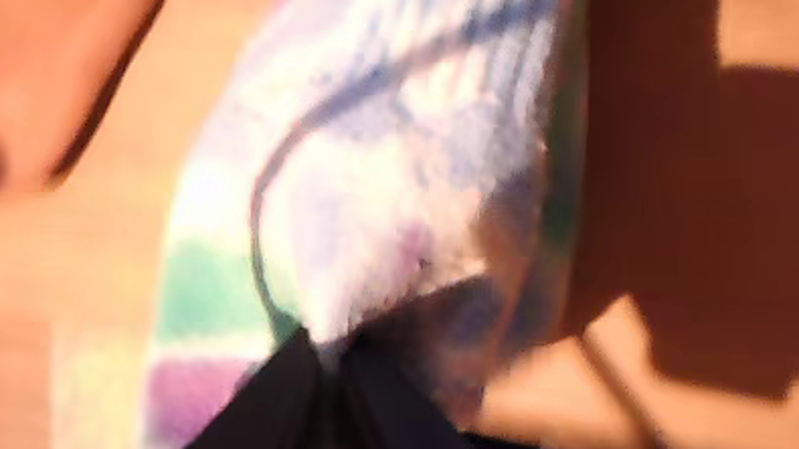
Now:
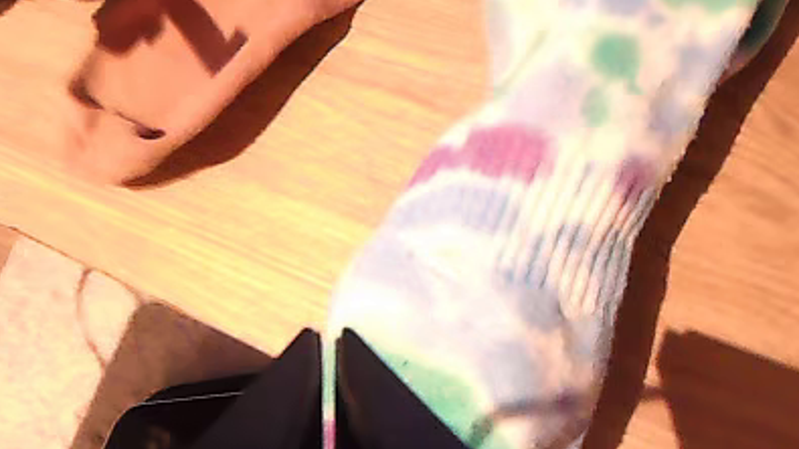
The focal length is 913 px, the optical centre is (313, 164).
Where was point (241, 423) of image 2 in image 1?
on the gripper
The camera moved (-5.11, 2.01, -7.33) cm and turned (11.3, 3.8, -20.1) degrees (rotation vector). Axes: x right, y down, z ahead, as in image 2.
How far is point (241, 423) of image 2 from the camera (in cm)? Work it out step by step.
Match in image 1: it moves with the camera, so can't triangulate
Depth by eye ≈ 9.9 cm
